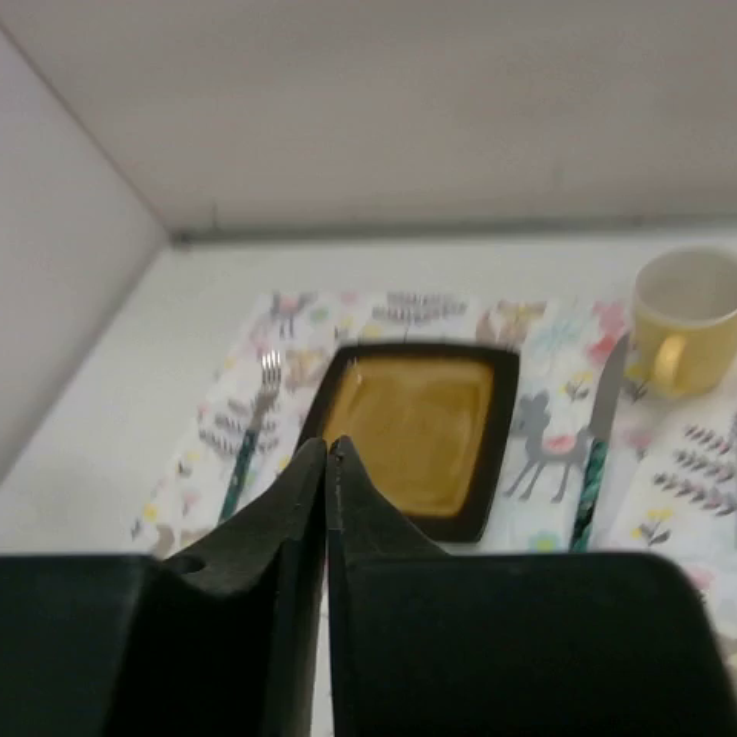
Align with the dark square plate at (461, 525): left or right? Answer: Right
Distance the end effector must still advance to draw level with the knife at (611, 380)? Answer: Approximately 24.7 cm
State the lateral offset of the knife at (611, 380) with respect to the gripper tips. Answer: 23.2 cm to the right
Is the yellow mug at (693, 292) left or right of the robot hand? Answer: Right
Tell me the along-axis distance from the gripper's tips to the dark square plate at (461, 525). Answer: Approximately 13.4 cm
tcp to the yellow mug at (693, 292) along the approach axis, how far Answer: Approximately 25.4 cm
